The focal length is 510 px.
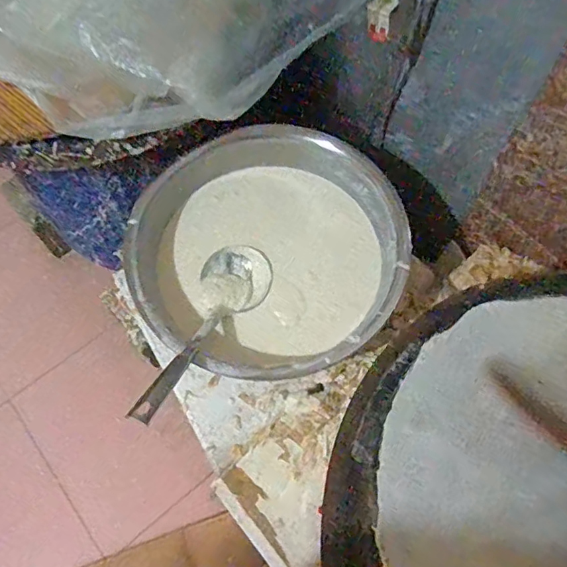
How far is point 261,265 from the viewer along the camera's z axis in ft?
2.532

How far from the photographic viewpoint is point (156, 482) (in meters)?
1.163

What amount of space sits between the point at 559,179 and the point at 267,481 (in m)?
0.576

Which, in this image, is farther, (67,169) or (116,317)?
(116,317)

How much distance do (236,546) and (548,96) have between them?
1029mm

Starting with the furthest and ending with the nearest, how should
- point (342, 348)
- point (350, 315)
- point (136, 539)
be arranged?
1. point (136, 539)
2. point (350, 315)
3. point (342, 348)

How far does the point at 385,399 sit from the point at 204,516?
2.666ft

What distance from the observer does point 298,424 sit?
73.6 cm

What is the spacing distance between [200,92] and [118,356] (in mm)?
694

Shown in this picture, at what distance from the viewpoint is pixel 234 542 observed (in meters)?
1.103

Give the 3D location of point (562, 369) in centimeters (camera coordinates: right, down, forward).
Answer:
(27.0, 8.4, 49.0)

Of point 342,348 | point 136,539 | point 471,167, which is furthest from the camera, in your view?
point 136,539

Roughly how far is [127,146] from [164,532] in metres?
0.848

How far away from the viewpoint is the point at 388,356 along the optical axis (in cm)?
51.0

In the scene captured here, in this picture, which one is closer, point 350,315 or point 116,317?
point 350,315

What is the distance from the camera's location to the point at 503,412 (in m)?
0.476

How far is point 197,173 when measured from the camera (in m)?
0.793

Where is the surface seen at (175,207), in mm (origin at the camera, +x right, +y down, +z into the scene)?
(-172, -120, 803)

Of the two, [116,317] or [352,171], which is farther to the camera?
[116,317]

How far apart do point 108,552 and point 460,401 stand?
0.951 metres

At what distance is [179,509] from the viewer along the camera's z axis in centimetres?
114.3

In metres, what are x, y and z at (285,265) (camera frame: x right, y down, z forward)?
(0.004, -0.028, 0.767)

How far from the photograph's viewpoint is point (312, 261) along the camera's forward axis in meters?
0.761
